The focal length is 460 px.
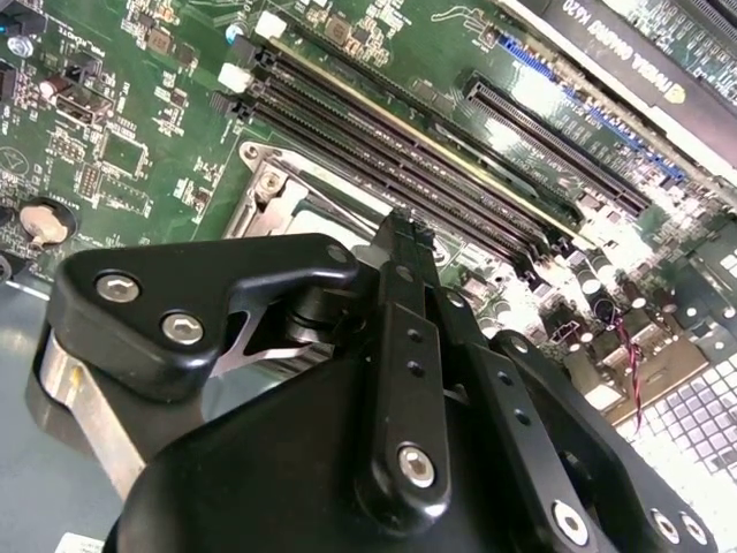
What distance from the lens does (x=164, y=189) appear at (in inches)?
7.71

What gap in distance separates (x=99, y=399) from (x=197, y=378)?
0.047 feet

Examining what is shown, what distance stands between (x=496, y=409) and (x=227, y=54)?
15.1 cm

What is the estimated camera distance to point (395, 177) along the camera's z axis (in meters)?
0.188

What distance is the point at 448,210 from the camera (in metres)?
0.196

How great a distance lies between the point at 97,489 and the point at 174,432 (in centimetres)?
15.1

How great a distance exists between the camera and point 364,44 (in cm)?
16.0

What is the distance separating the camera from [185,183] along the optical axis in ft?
0.637

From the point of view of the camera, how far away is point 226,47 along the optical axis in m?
0.162

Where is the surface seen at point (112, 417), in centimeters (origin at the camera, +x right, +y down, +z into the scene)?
(-3.7, 2.1, 6.6)

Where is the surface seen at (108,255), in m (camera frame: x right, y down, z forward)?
(-0.044, -0.003, 0.077)

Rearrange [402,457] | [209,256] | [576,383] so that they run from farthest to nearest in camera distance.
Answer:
[576,383]
[209,256]
[402,457]

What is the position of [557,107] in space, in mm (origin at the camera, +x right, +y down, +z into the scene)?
(72, -62, 170)

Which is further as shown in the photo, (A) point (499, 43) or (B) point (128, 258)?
(A) point (499, 43)

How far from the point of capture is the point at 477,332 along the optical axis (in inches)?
4.44

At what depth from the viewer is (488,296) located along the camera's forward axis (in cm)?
22.4

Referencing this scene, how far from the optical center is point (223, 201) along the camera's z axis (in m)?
0.198

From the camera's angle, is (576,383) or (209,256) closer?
(209,256)

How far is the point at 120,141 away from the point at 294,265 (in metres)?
0.129

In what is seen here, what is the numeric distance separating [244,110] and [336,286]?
0.088m

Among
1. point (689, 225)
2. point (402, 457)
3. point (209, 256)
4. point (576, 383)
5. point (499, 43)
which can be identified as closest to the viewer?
point (402, 457)

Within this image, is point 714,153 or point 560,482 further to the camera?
point 714,153

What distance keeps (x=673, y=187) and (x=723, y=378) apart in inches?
3.29
